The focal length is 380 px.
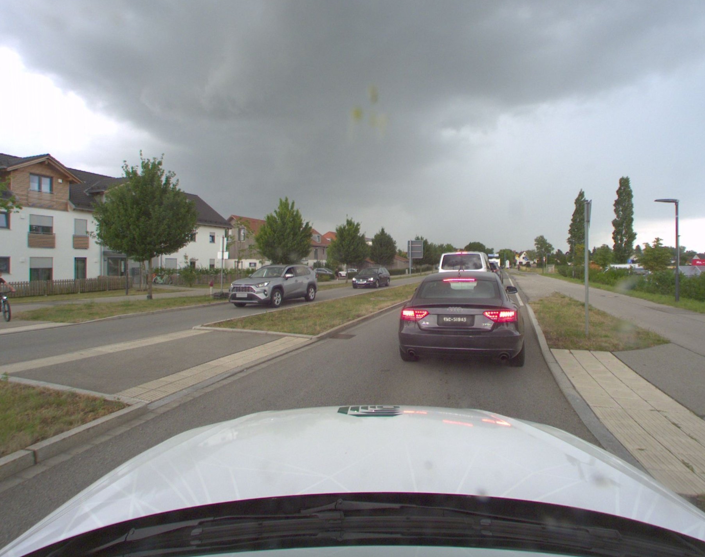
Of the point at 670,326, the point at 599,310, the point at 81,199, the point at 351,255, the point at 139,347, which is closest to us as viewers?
the point at 139,347

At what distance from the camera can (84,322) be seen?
1146 cm

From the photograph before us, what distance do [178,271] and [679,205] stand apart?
1321 inches

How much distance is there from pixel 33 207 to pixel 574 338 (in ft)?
108

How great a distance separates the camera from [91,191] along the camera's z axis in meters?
30.5

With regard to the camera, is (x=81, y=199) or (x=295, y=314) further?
(x=81, y=199)

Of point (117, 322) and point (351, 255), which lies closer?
point (117, 322)

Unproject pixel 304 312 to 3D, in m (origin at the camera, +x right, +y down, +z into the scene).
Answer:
(-1.47, 1.02, 11.88)

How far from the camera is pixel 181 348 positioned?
714cm

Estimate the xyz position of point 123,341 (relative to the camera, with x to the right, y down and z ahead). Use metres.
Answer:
(-4.82, 1.31, 8.21)

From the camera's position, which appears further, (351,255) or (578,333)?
(351,255)

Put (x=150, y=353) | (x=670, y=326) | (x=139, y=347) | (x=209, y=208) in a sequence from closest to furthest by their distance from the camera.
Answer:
1. (x=150, y=353)
2. (x=139, y=347)
3. (x=670, y=326)
4. (x=209, y=208)

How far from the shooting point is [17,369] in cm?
587

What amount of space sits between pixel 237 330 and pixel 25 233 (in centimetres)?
2620

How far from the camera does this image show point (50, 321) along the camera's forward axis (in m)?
11.7

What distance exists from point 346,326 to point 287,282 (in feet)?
20.7

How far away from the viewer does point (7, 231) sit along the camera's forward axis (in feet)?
82.7

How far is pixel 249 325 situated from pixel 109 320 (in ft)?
17.5

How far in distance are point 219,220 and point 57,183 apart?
16.8 meters

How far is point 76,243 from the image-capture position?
29068 millimetres

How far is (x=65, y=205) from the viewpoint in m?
28.3

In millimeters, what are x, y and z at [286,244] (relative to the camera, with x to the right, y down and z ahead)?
(-4793, -2499, 27779)

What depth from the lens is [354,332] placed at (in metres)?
8.83
